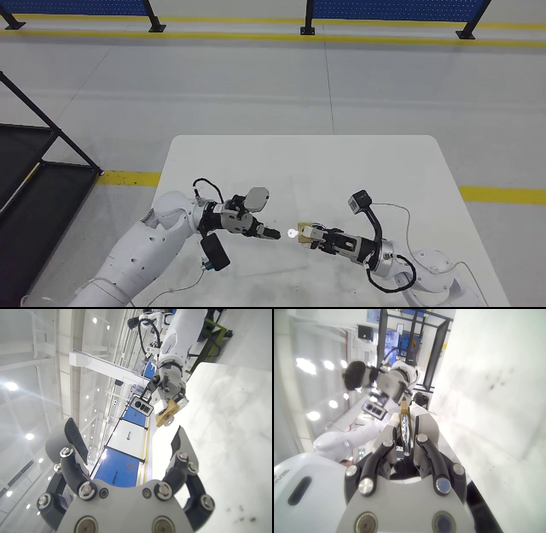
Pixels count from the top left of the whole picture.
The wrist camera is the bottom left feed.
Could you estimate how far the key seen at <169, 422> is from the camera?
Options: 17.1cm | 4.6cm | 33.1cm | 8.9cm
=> 17.1cm
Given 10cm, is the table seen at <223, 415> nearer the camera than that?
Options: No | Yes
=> No
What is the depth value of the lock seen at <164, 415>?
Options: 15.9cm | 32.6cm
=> 15.9cm
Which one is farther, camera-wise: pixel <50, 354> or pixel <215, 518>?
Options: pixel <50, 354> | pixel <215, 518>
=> pixel <50, 354>
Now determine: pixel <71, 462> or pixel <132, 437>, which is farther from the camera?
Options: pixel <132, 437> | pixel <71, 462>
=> pixel <132, 437>
